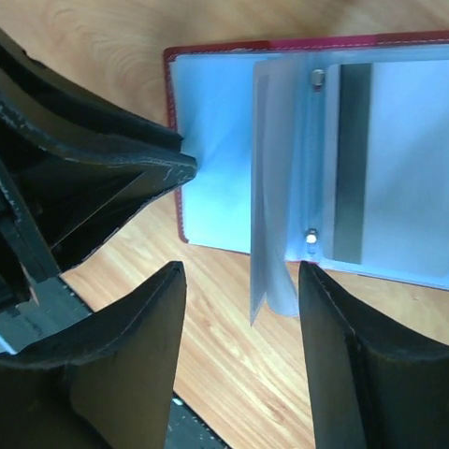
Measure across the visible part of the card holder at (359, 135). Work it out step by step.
Real span ≈ 10.1 cm
Opposite edges: (359, 36), (375, 276)
Span in the image = √((375 − 359)² + (276 − 36)²) = 241 px
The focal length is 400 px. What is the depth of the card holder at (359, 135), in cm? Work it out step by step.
Depth = focal length × real span ÷ span in the image = 400 × 10.1 ÷ 241 = 16.8 cm
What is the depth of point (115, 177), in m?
0.16
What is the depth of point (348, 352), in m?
0.07
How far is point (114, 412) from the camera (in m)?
0.07
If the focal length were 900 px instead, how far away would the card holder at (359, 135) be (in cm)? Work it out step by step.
Depth = focal length × real span ÷ span in the image = 900 × 10.1 ÷ 241 = 37.7 cm
